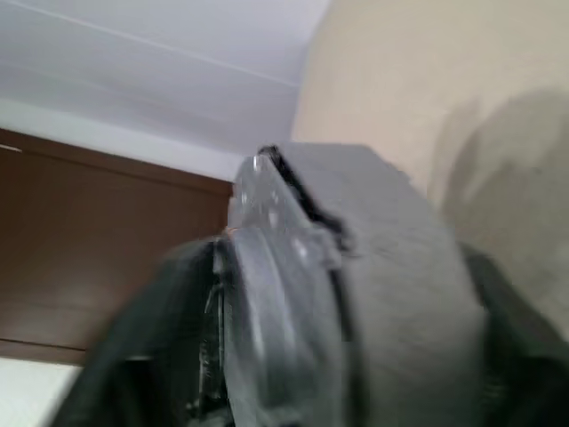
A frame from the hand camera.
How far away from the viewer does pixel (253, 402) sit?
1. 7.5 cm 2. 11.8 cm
1.
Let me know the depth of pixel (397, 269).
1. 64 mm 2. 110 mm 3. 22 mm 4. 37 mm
1.
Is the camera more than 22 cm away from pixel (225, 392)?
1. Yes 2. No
2.
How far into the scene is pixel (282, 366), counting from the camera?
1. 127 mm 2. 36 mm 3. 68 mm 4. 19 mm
3.
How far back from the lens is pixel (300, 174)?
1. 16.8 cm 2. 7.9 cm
2.
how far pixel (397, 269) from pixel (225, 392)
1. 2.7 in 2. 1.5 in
1.
